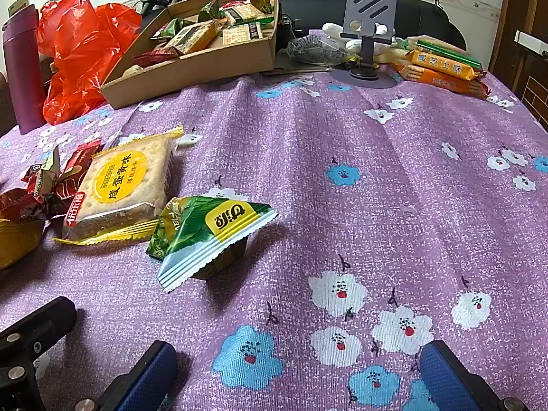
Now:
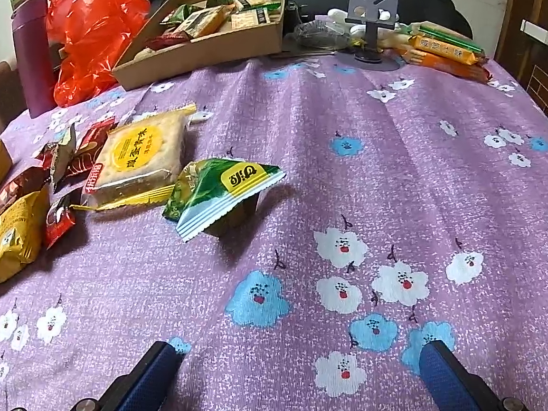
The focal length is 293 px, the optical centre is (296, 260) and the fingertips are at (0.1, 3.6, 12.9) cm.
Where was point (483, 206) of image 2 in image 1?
[490, 239]
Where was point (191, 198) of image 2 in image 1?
[173, 242]
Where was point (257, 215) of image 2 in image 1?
[247, 256]
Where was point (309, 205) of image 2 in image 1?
[304, 246]
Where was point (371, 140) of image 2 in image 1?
[369, 168]
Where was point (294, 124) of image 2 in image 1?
[288, 152]
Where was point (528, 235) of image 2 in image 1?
[535, 266]
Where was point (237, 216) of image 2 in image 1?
[224, 260]
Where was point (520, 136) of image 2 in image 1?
[523, 156]
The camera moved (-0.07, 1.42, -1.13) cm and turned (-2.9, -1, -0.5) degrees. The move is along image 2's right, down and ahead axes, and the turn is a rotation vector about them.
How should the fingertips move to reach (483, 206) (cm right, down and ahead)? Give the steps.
Same point in image 1: (490, 239)
Lens distortion: too large to triangulate
Estimated depth: about 14.8 cm
Right of the camera: about 11.3 cm
Down from the camera: about -3.2 cm
Offset = (right, down, depth) - fingertips = (11.3, -3.2, 14.8) - (0.1, 3.6, 12.9) = (11.2, -6.8, 1.9) cm
Between the fingers? no
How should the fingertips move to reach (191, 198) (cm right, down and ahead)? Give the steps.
Same point in image 1: (173, 242)
Lens distortion: too large to triangulate
Estimated depth: about 11.9 cm
Right of the camera: about -4.6 cm
Down from the camera: about -2.7 cm
Offset = (right, down, depth) - fingertips = (-4.6, -2.7, 11.9) - (0.1, 3.6, 12.9) = (-4.7, -6.3, -1.0) cm
Between the fingers? no
